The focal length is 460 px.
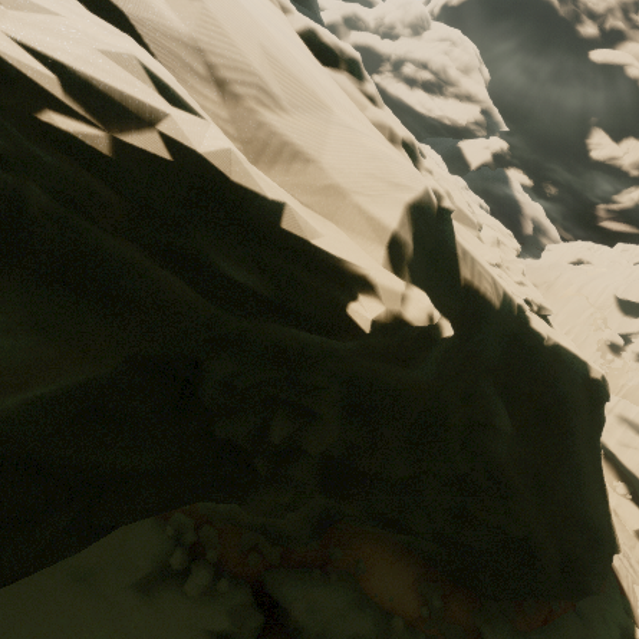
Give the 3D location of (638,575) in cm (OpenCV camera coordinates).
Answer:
(1733, 1382, 2418)

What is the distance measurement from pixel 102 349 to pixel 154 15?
156 inches

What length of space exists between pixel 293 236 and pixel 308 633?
14248mm

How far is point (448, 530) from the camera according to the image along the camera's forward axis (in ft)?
45.5

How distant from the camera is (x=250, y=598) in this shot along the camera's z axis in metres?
14.9

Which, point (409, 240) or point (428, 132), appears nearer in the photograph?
point (409, 240)

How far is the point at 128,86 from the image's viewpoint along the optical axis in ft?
13.8

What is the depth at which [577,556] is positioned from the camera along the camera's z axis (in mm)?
15644

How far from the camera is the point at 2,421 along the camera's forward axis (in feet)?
14.6

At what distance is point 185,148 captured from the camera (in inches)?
176

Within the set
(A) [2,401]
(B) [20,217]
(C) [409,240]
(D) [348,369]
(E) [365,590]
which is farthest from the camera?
(E) [365,590]

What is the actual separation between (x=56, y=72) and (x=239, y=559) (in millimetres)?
15355

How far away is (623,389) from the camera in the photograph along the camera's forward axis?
105ft

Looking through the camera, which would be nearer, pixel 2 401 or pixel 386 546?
pixel 2 401

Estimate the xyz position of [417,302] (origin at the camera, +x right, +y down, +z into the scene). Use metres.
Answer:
(1.42, -0.26, 6.54)

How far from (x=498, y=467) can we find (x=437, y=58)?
245ft

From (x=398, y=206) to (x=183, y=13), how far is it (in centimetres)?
386

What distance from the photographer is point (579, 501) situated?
15.8 metres

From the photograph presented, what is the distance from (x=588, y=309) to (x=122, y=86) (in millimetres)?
42250

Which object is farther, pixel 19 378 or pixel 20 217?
pixel 20 217

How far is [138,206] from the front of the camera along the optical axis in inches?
172

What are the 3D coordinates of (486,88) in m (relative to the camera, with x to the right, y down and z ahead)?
(28.82, -39.94, 76.58)

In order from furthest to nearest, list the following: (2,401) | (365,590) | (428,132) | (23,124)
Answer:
(428,132) → (365,590) → (2,401) → (23,124)
